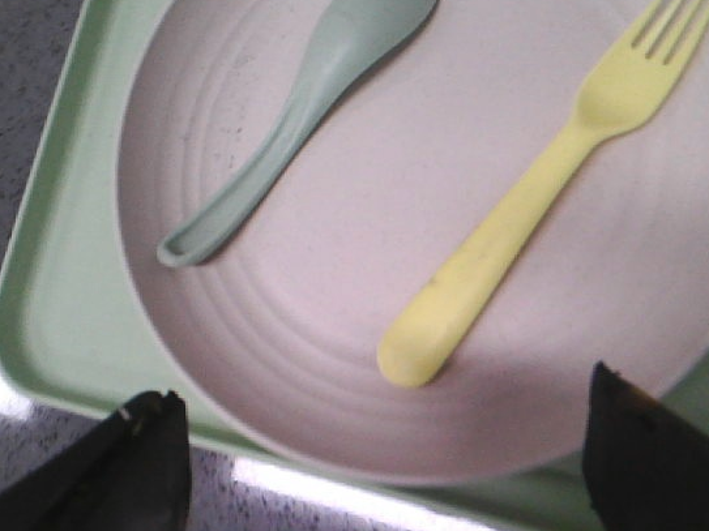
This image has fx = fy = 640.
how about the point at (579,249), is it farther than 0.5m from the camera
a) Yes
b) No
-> b
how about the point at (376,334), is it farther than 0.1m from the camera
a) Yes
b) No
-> a
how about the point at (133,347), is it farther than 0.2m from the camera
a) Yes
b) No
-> a
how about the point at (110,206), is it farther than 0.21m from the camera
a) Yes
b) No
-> a
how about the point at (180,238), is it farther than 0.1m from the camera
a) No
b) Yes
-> b
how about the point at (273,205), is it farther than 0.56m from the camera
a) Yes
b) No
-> b
